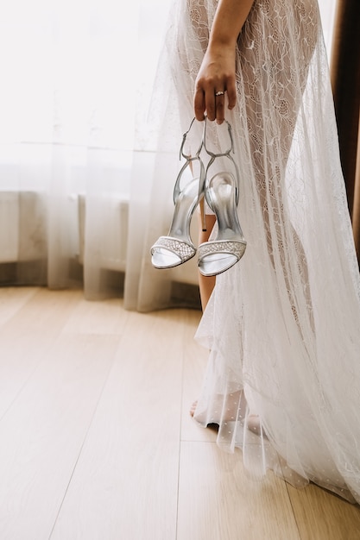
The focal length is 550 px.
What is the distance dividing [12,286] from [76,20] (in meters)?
1.03

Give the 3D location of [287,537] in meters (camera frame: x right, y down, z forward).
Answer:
(0.18, 0.43, 0.90)

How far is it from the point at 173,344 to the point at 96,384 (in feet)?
1.20

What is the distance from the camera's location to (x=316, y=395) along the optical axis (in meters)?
1.00

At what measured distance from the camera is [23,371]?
1464 mm

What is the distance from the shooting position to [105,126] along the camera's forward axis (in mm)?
1990

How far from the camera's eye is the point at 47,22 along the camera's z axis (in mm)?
2023

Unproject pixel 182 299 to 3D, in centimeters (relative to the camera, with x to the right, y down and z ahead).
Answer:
(1, 11, 211)

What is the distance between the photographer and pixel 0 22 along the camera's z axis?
6.64ft

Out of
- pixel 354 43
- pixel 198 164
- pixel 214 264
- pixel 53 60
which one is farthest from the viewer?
pixel 53 60

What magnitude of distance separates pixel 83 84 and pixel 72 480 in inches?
58.4

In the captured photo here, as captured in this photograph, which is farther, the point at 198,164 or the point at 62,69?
the point at 62,69

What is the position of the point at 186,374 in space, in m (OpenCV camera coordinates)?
(0.02, 0.29, 1.51)

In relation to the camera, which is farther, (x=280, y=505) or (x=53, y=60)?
(x=53, y=60)

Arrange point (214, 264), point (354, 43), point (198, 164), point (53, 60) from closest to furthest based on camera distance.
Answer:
1. point (214, 264)
2. point (198, 164)
3. point (354, 43)
4. point (53, 60)

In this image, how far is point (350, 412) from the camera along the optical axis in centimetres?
100

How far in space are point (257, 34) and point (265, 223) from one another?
1.10 ft

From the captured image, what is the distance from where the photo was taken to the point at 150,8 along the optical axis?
6.06 feet

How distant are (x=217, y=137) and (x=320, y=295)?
0.36 metres

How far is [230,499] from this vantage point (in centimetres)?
99

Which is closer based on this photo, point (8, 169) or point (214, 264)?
point (214, 264)

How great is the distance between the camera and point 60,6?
198 cm

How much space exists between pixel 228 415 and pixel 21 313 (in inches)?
38.6
